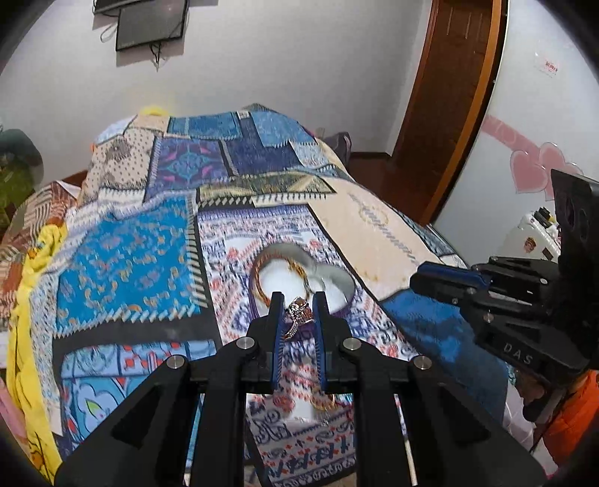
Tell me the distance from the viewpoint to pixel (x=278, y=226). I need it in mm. Around 308 mm.
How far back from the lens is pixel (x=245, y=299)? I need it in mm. Looks like 214 mm.
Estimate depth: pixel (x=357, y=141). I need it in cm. I'd say 192.0 cm.
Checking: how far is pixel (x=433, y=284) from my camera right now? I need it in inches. It's about 5.4 in away.
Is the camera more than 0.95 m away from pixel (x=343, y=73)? Yes
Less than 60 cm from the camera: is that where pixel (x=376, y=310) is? Yes
